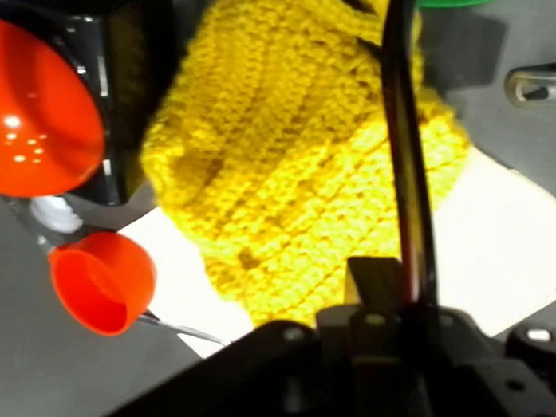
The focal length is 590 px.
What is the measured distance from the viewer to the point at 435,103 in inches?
11.84

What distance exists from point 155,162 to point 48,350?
1.185 feet

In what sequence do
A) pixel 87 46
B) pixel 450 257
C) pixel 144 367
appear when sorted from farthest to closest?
pixel 144 367 → pixel 450 257 → pixel 87 46

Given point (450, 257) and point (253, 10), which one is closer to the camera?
point (253, 10)

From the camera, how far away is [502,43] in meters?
0.284

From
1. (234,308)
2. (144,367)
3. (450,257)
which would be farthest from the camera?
(144,367)

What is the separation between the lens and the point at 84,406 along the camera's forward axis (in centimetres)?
63.4

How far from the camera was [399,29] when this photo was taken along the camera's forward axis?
5.69 inches

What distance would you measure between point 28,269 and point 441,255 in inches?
13.52

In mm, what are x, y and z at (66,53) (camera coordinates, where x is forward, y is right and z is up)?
(253, -90, 66)

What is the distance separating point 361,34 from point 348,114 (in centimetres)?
3.6

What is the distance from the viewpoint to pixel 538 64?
0.285m

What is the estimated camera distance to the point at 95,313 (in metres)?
0.451

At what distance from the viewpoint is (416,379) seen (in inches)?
3.87

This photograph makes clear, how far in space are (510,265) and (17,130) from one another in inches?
11.29

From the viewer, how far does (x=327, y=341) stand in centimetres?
12.7

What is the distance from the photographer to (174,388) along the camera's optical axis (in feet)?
0.332

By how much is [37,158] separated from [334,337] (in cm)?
18.4

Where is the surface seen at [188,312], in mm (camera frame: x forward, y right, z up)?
(457, -70, -83)

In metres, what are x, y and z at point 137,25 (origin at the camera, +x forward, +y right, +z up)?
(0.275, -0.065, 0.085)

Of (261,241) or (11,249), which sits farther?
(11,249)

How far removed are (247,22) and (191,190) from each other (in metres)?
0.088

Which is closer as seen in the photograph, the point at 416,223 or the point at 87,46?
the point at 416,223
